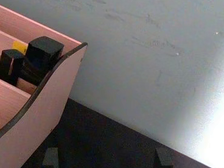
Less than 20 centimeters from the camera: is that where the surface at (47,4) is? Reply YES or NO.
NO
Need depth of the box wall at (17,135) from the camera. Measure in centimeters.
21.5 centimeters.
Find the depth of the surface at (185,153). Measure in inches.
It's about 17.8 inches away.
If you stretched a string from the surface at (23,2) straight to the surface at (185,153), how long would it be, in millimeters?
Best guess: 399 millimeters.
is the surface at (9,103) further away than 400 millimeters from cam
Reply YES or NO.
NO
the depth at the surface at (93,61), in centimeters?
It's 42.5 centimeters away.
